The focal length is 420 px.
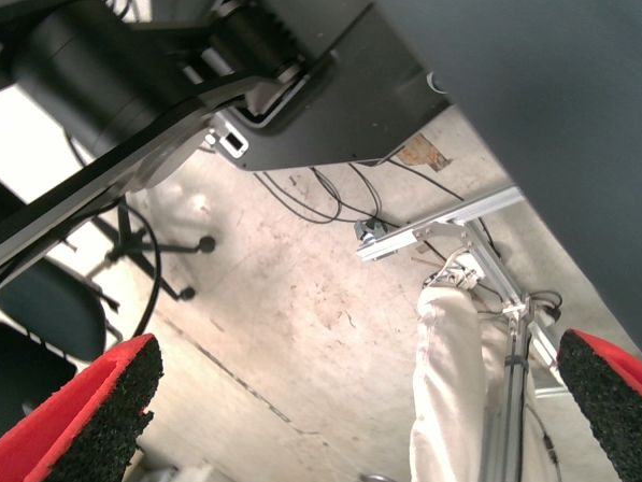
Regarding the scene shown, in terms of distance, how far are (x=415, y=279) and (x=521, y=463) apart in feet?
2.489

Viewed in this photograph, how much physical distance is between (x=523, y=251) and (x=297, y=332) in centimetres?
114.0

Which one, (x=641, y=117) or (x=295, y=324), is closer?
(x=641, y=117)

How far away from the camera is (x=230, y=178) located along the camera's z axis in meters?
1.572

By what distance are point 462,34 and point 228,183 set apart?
5.009 feet

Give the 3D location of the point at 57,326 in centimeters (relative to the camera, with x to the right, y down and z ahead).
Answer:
(-94.4, 30.7, 147.3)

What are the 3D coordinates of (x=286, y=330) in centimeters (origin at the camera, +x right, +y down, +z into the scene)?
(-16.9, 44.2, 203.8)

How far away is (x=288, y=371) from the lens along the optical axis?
7.474 feet

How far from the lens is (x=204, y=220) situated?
5.856 ft

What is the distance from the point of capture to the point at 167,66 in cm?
42.8

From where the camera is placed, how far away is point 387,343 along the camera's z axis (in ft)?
5.828

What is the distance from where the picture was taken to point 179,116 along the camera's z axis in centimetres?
40.7

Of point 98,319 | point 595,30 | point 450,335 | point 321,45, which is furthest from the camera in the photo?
point 98,319

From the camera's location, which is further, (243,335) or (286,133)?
(243,335)

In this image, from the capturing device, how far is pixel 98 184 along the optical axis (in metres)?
0.342

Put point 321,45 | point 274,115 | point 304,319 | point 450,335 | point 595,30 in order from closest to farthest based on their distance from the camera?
point 595,30, point 321,45, point 274,115, point 450,335, point 304,319

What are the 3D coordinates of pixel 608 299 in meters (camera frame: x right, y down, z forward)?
(0.117, 0.024, 0.166)

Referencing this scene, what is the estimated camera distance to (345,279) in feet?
5.385

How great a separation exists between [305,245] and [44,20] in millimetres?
1277

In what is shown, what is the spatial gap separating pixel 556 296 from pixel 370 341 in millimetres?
801

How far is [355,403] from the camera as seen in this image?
220.4 centimetres

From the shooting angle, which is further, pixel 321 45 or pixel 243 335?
pixel 243 335

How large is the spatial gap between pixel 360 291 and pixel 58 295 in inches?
41.66
